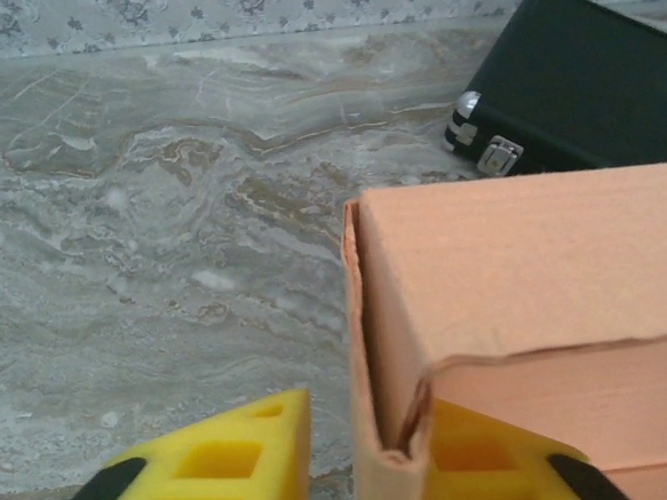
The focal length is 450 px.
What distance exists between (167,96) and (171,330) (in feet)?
0.74

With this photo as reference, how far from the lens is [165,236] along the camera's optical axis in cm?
35.4

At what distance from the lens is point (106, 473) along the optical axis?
6.2cm

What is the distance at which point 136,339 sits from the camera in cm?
31.7

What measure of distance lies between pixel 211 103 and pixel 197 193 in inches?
3.98

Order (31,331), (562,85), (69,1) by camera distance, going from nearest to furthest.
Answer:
(31,331) < (562,85) < (69,1)

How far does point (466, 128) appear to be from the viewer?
0.37 metres

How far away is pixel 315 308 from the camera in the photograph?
1.107ft

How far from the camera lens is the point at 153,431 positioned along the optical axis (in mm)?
291

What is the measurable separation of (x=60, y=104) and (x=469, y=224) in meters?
0.45

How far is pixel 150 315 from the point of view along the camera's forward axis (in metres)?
0.33

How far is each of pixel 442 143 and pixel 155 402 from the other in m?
0.32

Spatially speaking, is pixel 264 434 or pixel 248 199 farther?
pixel 248 199

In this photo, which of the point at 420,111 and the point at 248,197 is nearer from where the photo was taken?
the point at 248,197

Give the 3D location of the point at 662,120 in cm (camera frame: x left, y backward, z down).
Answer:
(-27.3, -36.4, -10.7)

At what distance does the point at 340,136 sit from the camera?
412 mm

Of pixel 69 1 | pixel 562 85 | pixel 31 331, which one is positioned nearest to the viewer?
pixel 31 331

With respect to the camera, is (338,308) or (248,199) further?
(248,199)

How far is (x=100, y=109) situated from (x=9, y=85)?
0.09 metres

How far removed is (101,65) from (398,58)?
0.29m

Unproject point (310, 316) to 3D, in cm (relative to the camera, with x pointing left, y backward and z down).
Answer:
(1.7, -33.4, 4.9)

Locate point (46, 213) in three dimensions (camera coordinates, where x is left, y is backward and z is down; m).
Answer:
(0.228, -0.355, -0.029)

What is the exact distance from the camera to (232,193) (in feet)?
1.23
